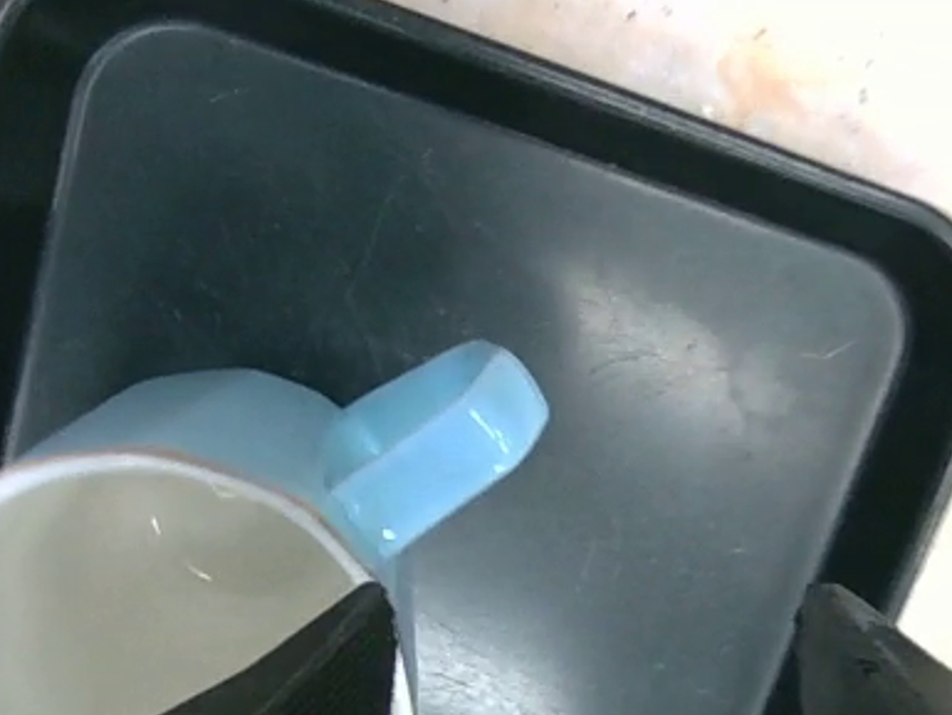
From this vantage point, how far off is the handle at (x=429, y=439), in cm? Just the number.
16.8
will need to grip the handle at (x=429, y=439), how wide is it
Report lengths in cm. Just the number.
3.8
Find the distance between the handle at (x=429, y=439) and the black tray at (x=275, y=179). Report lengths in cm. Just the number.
11.3
